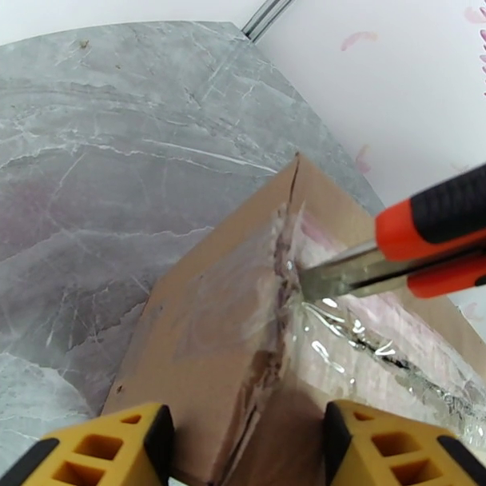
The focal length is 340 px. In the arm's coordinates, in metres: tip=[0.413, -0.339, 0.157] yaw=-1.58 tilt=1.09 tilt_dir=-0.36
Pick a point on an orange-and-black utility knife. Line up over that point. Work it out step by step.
Orange-and-black utility knife: pixel (481, 216)
Spot straight below the gripper: (128, 410)
Offset right in the image ≈ 0.003 m
Offset up in the image ≈ 0.030 m
Image right, in the arm's axes = (cos(yaw), sin(yaw)) = (cos(-1.58), sin(-1.58)) = (-0.009, -1.000)
Image up, in the arm's axes = (-sin(yaw), cos(yaw)) = (1.000, -0.009)
Move = offset right × image right + offset up × image up = 0.003 × (-0.009, -1.000) + 0.030 × (1.000, -0.009) = (0.030, -0.003) m
Goal = tip + move = (0.413, -0.339) + (0.030, -0.003) = (0.443, -0.342) m
Length of the move = √(0.030² + (-0.003)²) = 0.030 m
Lined up to begin with (within 0.02 m)? 0.030 ≥ 0.02, so no
